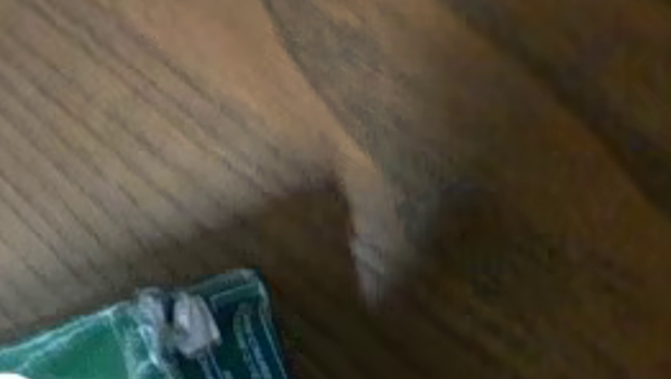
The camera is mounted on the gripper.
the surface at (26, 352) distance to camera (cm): 9
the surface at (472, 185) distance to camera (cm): 10
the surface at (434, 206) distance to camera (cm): 10
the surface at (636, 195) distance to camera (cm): 9
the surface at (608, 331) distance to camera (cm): 9
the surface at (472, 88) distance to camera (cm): 10
